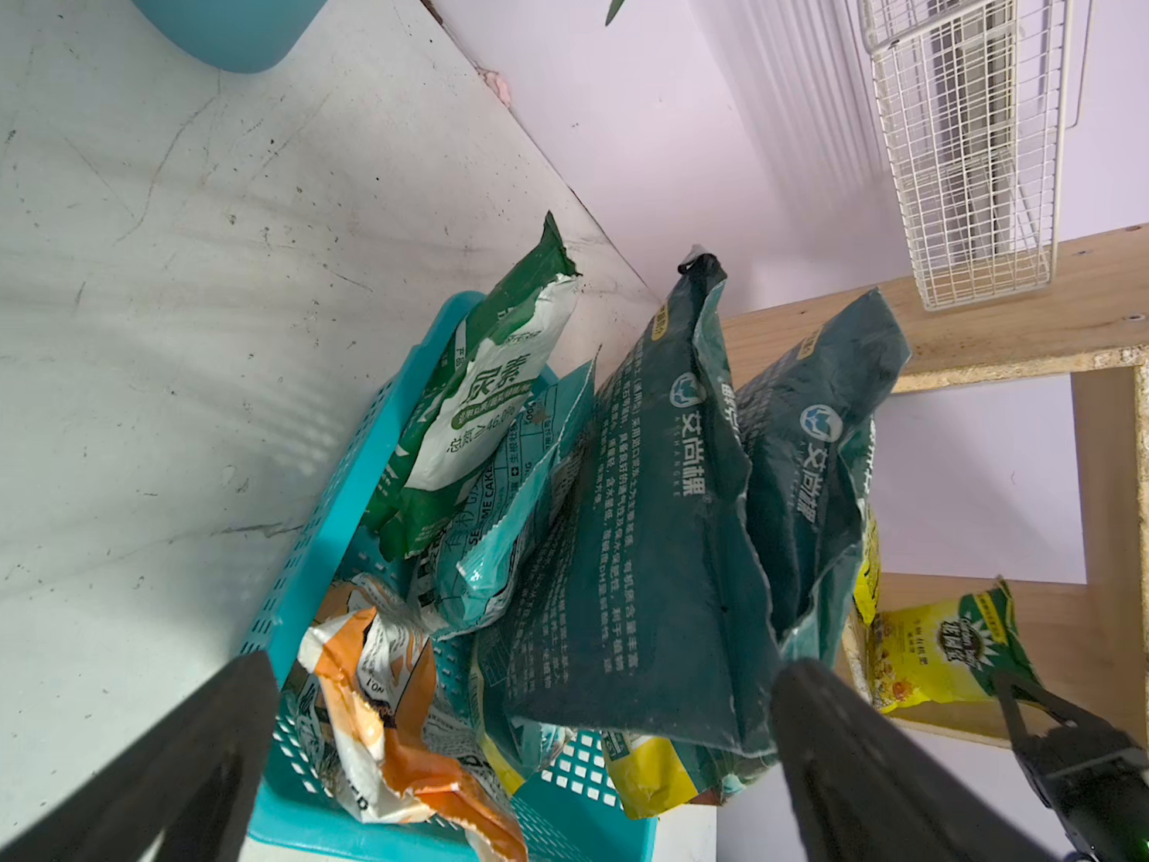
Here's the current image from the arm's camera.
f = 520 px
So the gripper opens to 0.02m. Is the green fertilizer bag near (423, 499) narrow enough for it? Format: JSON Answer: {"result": false}
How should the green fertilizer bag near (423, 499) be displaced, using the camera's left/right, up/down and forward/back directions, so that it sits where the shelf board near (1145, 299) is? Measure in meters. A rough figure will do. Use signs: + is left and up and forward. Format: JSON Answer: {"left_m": -0.48, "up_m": 0.11, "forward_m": 0.08}
